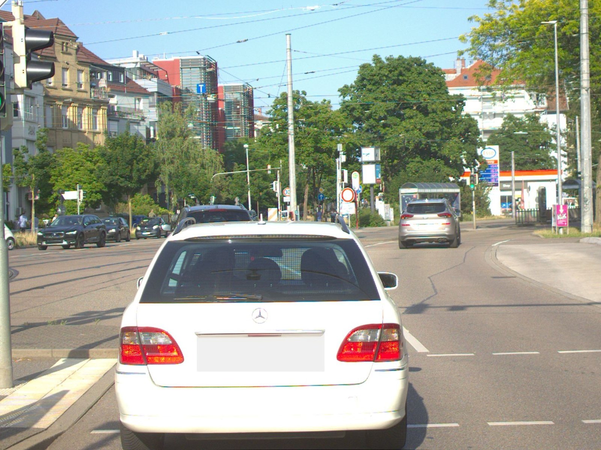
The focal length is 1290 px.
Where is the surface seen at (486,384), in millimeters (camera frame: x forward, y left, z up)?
(11216, -1628, -1388)

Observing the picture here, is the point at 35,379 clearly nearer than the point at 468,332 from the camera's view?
Yes

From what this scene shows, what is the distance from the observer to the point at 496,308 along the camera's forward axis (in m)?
19.1

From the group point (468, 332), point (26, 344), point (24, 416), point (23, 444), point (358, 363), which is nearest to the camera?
point (358, 363)

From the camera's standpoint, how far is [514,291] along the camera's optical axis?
22155mm

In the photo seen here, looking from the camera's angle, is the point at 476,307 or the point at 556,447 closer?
the point at 556,447

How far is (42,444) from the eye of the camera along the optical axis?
843 centimetres

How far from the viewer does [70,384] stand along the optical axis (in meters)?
11.6

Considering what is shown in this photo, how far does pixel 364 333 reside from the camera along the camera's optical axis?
22.7 ft

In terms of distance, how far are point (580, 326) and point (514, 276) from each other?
10.5 m

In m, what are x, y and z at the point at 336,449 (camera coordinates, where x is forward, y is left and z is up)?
(7.02, -0.20, -1.22)

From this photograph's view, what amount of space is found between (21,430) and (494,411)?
3544 millimetres

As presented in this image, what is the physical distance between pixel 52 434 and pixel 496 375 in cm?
446

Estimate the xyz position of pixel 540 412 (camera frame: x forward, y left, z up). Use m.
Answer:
(9.75, -1.82, -1.42)

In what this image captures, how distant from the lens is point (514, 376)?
11.6m

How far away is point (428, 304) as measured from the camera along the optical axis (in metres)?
20.3

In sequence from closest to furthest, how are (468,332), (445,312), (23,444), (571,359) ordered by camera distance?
(23,444) → (571,359) → (468,332) → (445,312)

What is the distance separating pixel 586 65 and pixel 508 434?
52.7 meters

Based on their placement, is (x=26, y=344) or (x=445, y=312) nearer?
(x=26, y=344)

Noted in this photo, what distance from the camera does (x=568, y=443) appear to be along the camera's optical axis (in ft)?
27.7

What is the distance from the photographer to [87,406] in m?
10.3

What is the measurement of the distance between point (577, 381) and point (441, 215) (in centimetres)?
2959

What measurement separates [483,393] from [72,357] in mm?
4579
